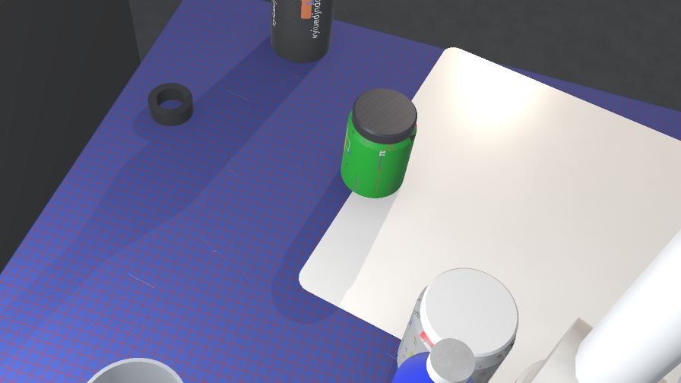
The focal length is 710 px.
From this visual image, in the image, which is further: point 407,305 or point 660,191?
point 660,191

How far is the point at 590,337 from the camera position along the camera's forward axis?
1.738 ft

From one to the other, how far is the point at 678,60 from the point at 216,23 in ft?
6.034

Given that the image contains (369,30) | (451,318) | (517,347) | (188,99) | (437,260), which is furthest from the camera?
(369,30)

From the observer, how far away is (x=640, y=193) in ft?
2.685

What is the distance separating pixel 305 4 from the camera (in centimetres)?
81.7

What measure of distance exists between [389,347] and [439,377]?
0.223 metres

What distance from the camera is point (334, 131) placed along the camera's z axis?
0.832 m

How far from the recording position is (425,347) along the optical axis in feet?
1.901

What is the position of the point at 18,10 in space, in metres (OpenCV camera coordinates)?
(-0.357, -0.201, 0.790)

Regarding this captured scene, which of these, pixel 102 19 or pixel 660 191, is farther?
pixel 102 19

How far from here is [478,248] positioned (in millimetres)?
755

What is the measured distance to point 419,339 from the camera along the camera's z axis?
23.02 inches

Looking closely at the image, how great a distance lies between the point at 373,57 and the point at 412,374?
50.9cm

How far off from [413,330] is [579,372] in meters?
0.133

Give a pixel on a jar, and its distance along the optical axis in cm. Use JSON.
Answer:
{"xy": [378, 143], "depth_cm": 70.2}

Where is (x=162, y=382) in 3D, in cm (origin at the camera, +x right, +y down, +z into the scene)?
(-14.2, 15.2, 56.7)

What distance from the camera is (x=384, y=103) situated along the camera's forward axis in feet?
2.352
